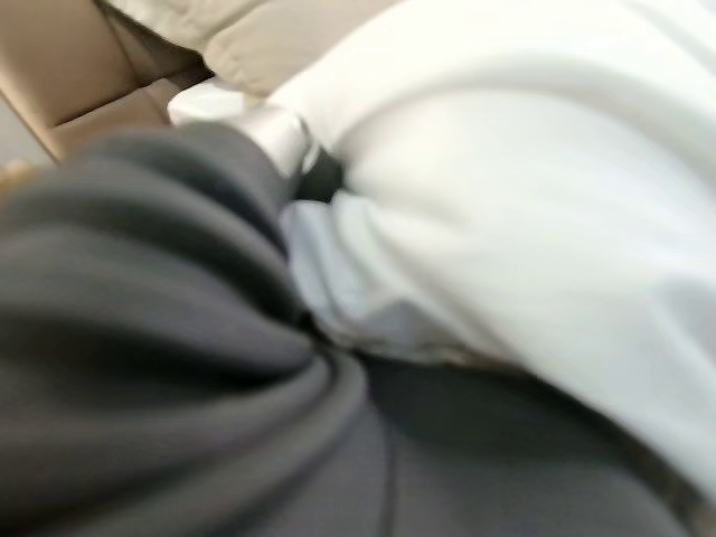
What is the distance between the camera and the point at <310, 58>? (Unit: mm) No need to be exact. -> 450 millimetres
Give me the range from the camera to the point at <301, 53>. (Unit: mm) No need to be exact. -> 449 millimetres
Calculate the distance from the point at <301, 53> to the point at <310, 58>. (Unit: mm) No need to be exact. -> 14 millimetres
